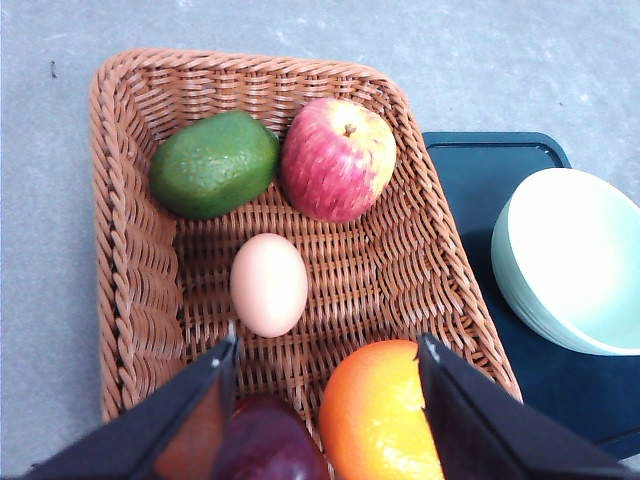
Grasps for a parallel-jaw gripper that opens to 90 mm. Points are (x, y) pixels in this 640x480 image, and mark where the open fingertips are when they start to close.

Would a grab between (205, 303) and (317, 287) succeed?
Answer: Yes

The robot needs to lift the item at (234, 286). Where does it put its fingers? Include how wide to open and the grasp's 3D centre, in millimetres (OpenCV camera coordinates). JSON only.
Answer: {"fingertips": [[208, 302], [313, 285]], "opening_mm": 64, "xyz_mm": [-41, 32, 270]}

